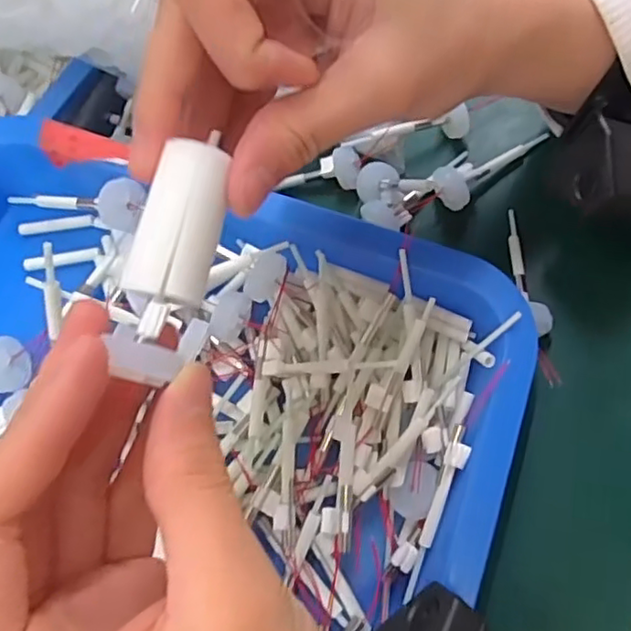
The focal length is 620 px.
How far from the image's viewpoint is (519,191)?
28.4cm

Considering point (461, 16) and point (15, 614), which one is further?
point (461, 16)

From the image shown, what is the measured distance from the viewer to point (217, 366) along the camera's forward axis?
27.2 cm

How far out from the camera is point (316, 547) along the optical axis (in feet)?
0.80

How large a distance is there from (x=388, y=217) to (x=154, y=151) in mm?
136

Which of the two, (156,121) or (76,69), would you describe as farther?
(76,69)

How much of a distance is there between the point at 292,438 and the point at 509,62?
0.16 meters

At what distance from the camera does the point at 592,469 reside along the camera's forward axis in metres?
0.24

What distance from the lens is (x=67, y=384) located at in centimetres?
14.8

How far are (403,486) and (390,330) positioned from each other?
0.204ft

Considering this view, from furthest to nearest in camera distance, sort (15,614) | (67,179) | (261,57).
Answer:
(67,179), (261,57), (15,614)

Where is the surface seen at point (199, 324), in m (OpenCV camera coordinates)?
(-0.042, 0.002, 0.260)

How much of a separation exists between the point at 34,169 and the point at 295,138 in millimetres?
168

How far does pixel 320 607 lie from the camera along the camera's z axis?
0.788 ft

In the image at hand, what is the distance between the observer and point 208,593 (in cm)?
14.0

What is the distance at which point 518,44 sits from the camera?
196mm

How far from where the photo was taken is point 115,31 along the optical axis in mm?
296

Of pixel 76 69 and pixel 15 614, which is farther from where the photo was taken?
pixel 76 69

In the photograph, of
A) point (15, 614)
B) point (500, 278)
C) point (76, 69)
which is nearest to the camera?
point (15, 614)

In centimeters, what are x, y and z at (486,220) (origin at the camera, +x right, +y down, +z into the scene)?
(8.2, -4.6, 28.4)

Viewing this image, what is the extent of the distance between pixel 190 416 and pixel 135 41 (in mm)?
210

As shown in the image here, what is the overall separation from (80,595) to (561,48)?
8.40 inches

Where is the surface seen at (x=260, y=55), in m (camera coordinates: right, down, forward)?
(-0.013, -0.068, 0.161)
